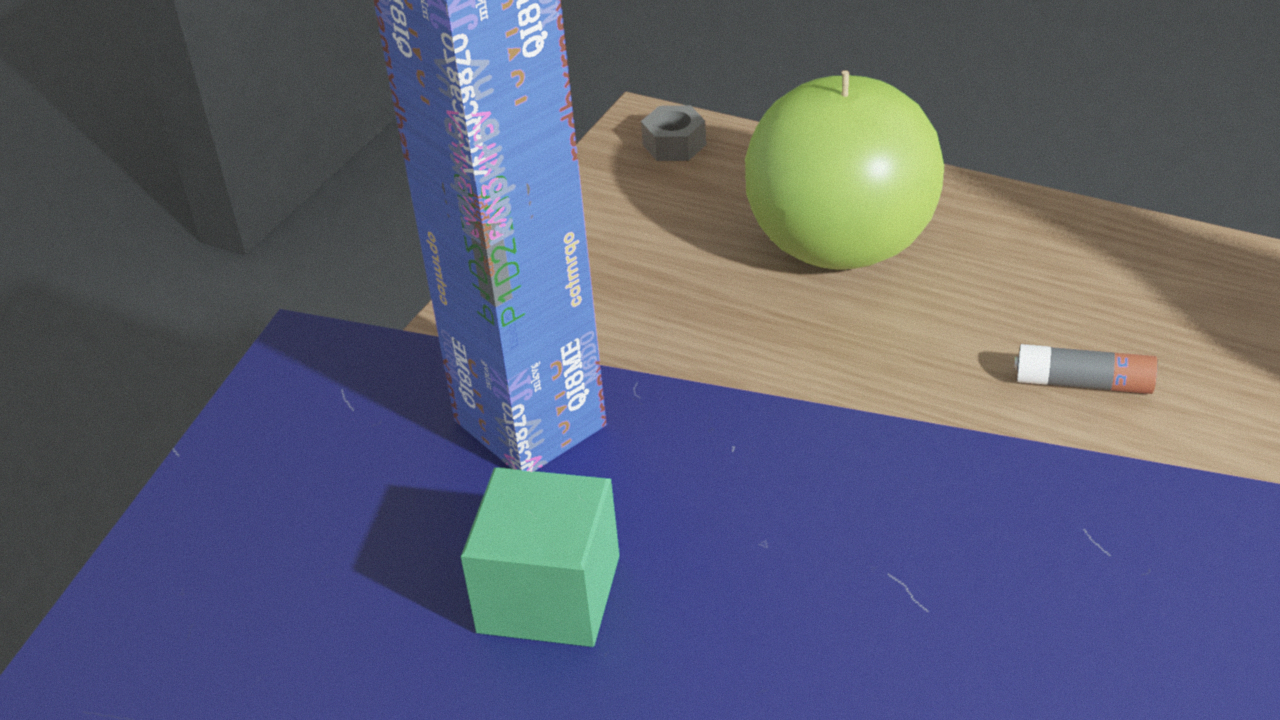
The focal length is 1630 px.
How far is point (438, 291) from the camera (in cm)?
57.5
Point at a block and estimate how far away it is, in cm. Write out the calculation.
Pixel: (542, 556)
Edges: (530, 638), (549, 473)
Apparent size = √((549 − 530)² + (638 − 473)²) = 166 px
Actual size ≈ 5.4 cm
Depth = focal length × actual size / apparent size = 1630 × 5.4 / 166 = 53.0 cm
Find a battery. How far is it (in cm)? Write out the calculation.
Pixel: (1086, 369)
Edges: (1014, 363), (1156, 375)
Apparent size = √((1156 − 1014)² + (375 − 363)²) = 143 px
Actual size ≈ 5.1 cm
Depth = focal length × actual size / apparent size = 1630 × 5.1 / 143 = 58.1 cm
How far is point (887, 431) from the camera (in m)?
0.60
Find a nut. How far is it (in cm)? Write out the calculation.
Pixel: (673, 133)
Edges: (642, 133), (705, 133)
Apparent size = 705 − 642 = 63 px
Actual size ≈ 2.9 cm
Depth = focal length × actual size / apparent size = 1630 × 2.9 / 63 = 75.0 cm
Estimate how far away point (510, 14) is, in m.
0.49
